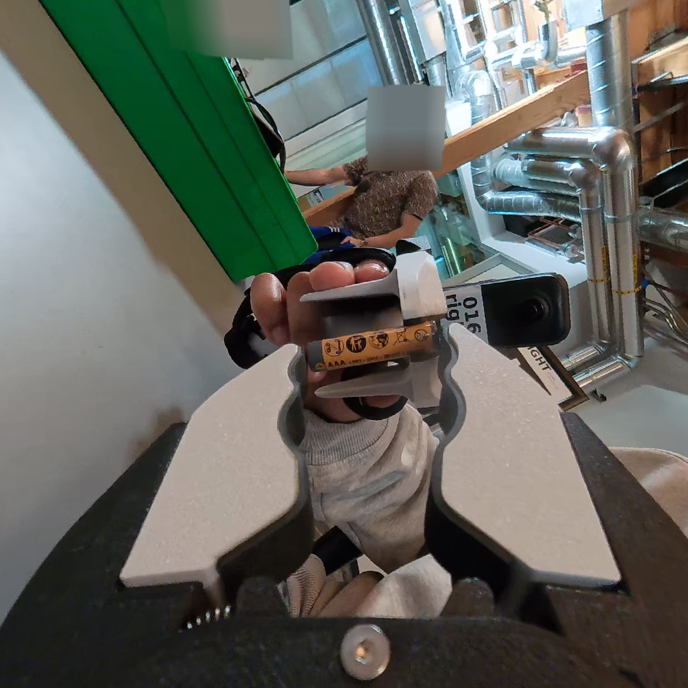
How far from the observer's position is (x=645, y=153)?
9.798ft

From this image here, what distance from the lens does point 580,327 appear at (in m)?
3.296

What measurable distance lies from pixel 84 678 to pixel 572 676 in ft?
0.193

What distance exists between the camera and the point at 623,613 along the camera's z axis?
0.052 m

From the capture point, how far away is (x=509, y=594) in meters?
0.060

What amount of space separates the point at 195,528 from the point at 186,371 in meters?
0.200

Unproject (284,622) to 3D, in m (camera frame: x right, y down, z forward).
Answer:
(-0.007, 0.036, 0.051)

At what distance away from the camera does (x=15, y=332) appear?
151 millimetres

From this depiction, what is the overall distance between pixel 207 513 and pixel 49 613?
0.076 feet

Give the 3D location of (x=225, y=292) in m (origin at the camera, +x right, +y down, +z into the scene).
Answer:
(-0.116, -0.047, 0.421)

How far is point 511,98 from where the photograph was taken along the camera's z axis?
12.726ft

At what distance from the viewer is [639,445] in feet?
8.291

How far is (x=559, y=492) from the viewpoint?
7.0 cm

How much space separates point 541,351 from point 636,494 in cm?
98.3

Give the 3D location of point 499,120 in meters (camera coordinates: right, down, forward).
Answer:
(1.037, -1.457, 2.773)

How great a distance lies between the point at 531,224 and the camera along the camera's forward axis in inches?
163.85
